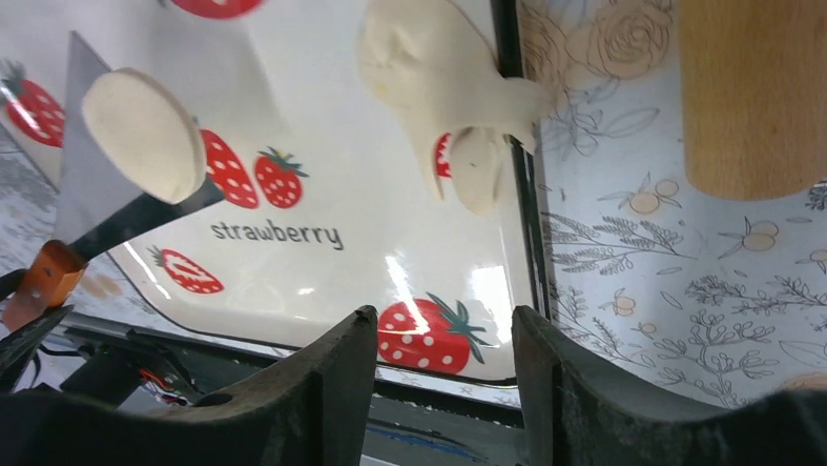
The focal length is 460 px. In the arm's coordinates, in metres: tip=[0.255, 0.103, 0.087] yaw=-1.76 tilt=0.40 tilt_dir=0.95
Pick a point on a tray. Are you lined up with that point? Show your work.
Tray: pixel (722, 294)
Going straight down, the gripper lands at: (506, 194)
Offset right in the picture ≈ 0.102 m
Offset up in the picture ≈ -0.038 m
Picture right, in the arm's axes = (cos(yaw), sin(yaw)) = (cos(-1.76), sin(-1.76)) = (-0.188, -0.982)
Picture up, in the arm's axes = (-sin(yaw), cos(yaw)) = (0.982, -0.188)
Move = offset right × picture right + offset up × picture up = 0.102 × (-0.188, -0.982) + (-0.038) × (0.982, -0.188) = (-0.056, -0.093) m
Goal = tip + move = (0.255, 0.103) + (-0.056, -0.093) = (0.199, 0.010) m
Distance to move = √((-0.056)² + (-0.093)²) = 0.109 m
Lined up (within 0.02 m)? 0.109 ≥ 0.02, so no
